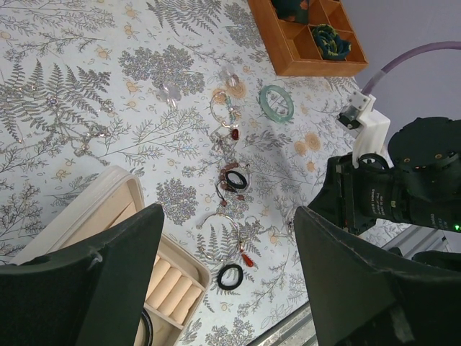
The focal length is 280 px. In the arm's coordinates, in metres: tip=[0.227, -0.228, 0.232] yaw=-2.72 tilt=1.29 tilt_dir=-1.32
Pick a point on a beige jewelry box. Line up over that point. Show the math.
Beige jewelry box: pixel (114, 197)
Where the gripper would land: (133, 251)
Offset right in the picture ~ -0.042 m
Offset up in the picture ~ 0.031 m
Picture right, in the arm's axes = (cos(yaw), sin(yaw)) = (cos(-2.72), sin(-2.72)) = (-0.912, -0.409)
Picture up, in the arm's axes = (-sin(yaw), cos(yaw)) = (0.409, -0.912)
Move = offset right * picture right + offset up * picture up = -0.042 * (-0.912, -0.409) + 0.031 * (0.409, -0.912) = (0.051, -0.011) m
Target = tip + move = (0.227, -0.228) + (0.051, -0.011) = (0.278, -0.239) m
Length of the move = sqrt(0.051**2 + (-0.011)**2) = 0.052 m
Lined up before moving (within 0.02 m)? 0.052 >= 0.02, so no
